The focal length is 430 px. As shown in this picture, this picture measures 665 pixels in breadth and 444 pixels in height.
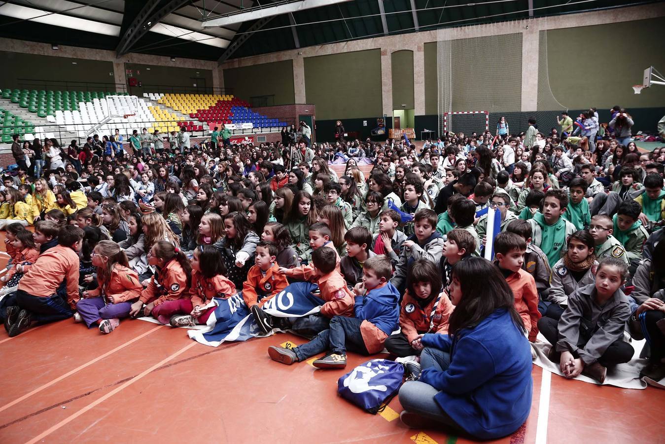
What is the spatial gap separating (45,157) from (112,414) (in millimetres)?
13488

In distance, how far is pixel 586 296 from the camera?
10.5 ft

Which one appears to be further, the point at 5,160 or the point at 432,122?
the point at 432,122

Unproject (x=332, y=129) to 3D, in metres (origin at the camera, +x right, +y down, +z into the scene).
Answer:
(-0.03, -5.93, 27.19)

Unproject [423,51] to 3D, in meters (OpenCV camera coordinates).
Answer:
(4.98, -9.37, 23.39)

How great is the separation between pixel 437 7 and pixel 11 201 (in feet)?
66.9

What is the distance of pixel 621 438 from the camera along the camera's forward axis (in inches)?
101

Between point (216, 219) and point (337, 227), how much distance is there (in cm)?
148

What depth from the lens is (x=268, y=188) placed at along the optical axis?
6.77m

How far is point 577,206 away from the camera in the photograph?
16.8 feet

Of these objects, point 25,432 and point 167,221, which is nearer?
point 25,432

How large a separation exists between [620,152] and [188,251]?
828 centimetres

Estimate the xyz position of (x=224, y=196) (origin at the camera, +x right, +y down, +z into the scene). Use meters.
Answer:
(-1.56, -0.37, 6.17)

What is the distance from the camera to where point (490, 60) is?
2138cm

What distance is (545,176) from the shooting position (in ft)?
20.4

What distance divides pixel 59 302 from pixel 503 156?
9915 millimetres

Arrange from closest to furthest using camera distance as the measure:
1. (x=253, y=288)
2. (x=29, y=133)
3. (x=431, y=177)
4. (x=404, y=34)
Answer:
(x=253, y=288) < (x=431, y=177) < (x=29, y=133) < (x=404, y=34)

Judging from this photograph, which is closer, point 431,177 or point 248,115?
point 431,177

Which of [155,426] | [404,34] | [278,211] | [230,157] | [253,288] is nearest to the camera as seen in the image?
[155,426]

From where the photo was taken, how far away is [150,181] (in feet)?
34.6

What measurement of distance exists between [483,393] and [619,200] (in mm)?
4443

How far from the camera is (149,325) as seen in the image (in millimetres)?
4543

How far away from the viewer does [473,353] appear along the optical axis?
2.21 meters
